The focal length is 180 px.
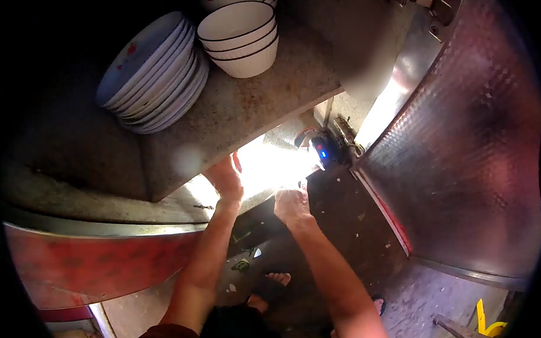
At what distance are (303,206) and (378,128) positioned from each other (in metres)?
0.230

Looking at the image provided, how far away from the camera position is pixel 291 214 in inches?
15.08

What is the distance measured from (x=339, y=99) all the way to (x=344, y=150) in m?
0.158

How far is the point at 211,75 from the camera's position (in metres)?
0.298

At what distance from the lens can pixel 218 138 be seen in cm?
24.3

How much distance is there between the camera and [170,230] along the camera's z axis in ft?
0.840

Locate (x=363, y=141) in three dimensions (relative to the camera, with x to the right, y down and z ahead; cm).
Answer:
(20.2, -6.0, 35.6)

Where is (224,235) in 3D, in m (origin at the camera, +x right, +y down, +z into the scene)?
(-0.095, 0.136, 0.349)

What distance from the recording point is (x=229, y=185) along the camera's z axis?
0.375 meters

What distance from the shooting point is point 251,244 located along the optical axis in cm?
61.6

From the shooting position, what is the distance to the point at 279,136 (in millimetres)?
549

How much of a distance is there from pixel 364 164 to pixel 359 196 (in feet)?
0.657

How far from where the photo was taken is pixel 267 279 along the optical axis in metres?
0.545

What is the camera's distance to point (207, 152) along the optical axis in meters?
0.240

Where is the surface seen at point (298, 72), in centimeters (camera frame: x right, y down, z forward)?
(4.2, -14.9, 25.1)
